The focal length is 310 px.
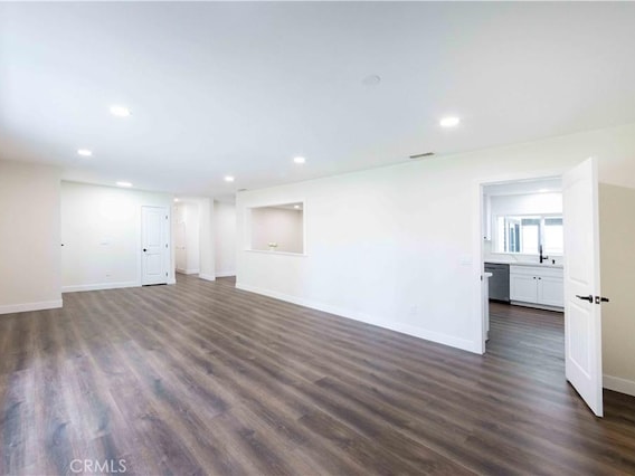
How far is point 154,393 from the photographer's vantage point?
2666 millimetres

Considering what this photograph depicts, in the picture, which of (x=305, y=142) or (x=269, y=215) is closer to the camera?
(x=305, y=142)

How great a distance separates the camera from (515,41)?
1.81 metres

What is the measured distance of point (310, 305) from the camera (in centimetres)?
607

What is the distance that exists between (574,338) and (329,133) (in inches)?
123

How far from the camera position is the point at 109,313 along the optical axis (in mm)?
5280

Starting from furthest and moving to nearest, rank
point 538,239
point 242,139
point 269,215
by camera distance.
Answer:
point 269,215, point 538,239, point 242,139

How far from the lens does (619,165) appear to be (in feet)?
10.2

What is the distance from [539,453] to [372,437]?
3.53 feet

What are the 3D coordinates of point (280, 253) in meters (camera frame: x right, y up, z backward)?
(-0.86, -0.34, -6.90)

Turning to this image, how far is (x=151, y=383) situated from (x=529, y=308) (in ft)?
21.3

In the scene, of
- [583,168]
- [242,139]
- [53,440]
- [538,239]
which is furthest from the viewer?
[538,239]

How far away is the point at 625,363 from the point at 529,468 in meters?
1.95

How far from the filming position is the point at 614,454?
2.12 m

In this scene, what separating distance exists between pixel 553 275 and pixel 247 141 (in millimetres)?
5932

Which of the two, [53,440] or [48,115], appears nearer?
[53,440]

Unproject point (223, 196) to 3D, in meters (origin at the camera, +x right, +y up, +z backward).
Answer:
(-2.79, 1.23, -8.90)

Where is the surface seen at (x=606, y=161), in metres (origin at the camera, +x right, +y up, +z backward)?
(2.83, 0.75, -3.17)

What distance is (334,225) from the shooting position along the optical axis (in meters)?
5.67

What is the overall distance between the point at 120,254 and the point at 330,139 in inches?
273

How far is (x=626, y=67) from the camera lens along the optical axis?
6.93 ft

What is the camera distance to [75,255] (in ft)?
23.2

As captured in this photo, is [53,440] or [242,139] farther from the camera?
[242,139]
